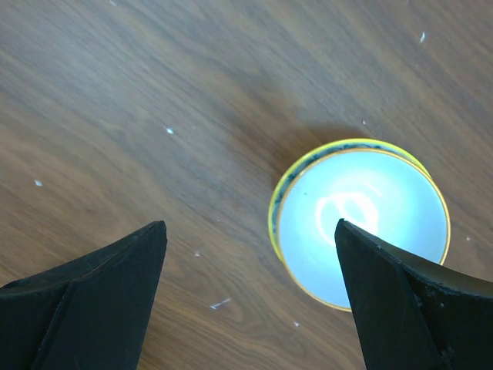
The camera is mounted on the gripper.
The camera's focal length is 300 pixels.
Operator: What's the range from the camera to the bowl located at (x=377, y=188)?
A. 0.208 metres
B. 0.144 metres
Robot: A
Operator: What direction, left or right, puts the gripper in line with the bowl located at (x=377, y=188)?
A. right
B. left
Robot: A
